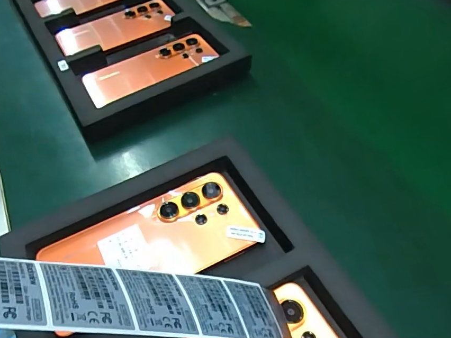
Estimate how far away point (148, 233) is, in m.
0.28
